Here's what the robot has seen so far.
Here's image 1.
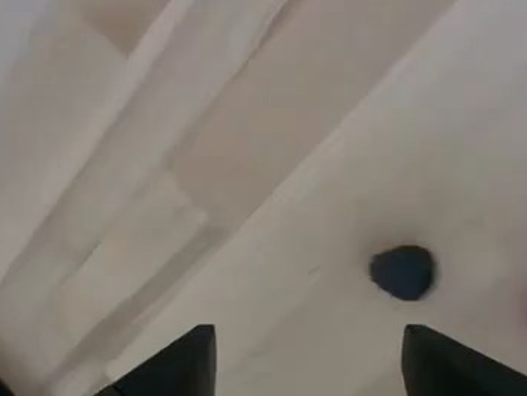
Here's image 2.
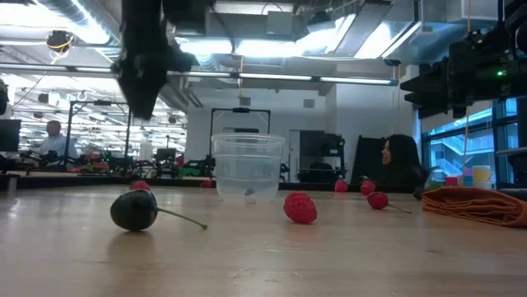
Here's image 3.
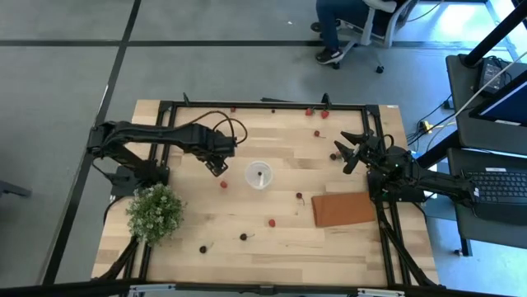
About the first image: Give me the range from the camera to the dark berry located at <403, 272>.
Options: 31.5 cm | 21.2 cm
21.2 cm
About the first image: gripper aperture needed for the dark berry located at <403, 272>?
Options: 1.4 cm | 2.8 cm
2.8 cm
